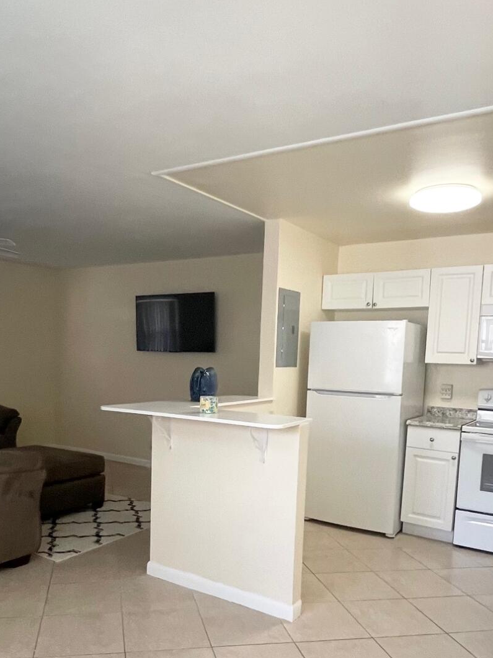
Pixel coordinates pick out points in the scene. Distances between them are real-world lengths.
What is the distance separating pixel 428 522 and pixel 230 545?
185 centimetres

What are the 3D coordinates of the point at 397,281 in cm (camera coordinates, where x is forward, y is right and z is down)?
(466, 114, -33)

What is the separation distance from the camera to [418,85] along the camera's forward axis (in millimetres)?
2286

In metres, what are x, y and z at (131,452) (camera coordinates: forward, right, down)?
(6.46, -1.35, 1.46)

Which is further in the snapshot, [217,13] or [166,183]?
[166,183]

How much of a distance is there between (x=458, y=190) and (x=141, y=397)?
13.9ft

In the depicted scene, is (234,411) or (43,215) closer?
(234,411)

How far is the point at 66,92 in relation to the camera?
2.33 meters

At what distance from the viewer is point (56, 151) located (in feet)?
9.79

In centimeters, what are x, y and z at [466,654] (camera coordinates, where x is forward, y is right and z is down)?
(254, 101, 151)

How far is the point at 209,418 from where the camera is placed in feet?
9.34

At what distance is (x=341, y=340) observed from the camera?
14.4 feet

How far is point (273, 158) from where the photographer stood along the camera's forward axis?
3029 mm

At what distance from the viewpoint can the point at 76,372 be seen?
694 centimetres

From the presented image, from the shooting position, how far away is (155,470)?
10.9ft

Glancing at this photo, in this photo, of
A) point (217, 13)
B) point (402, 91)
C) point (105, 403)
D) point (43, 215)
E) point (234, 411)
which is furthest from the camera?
point (105, 403)

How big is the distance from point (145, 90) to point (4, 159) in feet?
3.88

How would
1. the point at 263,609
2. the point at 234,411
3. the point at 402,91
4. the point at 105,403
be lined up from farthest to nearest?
1. the point at 105,403
2. the point at 234,411
3. the point at 263,609
4. the point at 402,91

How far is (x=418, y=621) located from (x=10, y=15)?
121 inches

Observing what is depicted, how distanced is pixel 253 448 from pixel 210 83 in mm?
1679

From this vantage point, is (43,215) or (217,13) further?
(43,215)

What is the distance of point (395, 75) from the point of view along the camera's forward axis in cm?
221

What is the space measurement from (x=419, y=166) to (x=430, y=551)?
2.51m
